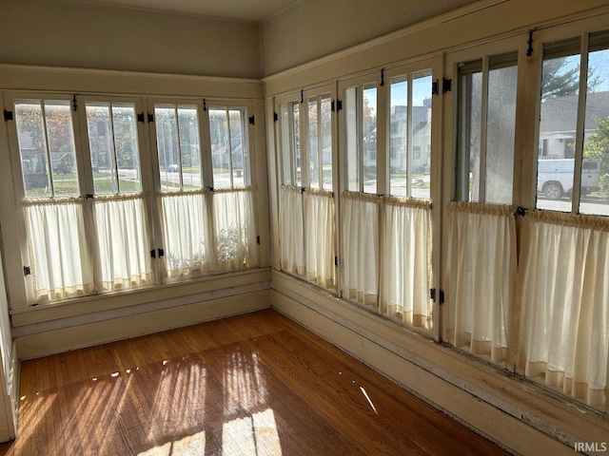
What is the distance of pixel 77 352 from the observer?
12.7 ft

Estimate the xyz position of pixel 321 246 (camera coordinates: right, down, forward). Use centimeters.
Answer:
(14, 16, 388)

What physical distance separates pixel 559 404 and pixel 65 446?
2689mm

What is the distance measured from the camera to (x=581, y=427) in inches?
80.9

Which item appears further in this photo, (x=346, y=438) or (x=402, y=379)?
(x=402, y=379)

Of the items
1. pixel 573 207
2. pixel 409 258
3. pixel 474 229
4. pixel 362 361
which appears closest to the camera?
pixel 573 207

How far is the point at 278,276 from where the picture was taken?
184 inches

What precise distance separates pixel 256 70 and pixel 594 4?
3.20m

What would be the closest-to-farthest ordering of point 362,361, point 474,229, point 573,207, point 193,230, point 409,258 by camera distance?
point 573,207 → point 474,229 → point 409,258 → point 362,361 → point 193,230

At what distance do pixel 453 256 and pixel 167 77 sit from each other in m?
2.96

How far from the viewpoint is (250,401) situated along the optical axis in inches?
119

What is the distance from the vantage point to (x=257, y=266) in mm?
4754

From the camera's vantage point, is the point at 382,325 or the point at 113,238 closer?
the point at 382,325

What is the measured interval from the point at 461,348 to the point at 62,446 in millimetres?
2409

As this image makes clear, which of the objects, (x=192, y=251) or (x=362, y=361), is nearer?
(x=362, y=361)

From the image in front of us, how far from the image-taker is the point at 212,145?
4.30 meters

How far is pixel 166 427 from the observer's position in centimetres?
276

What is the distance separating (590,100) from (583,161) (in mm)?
262

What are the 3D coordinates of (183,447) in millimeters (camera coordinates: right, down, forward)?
(-694, 1259, 2562)

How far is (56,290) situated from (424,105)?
10.7ft

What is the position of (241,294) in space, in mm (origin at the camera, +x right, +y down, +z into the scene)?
(-661, 691, 4684)

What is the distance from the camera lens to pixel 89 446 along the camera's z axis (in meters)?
2.61

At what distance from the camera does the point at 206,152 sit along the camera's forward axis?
427 centimetres
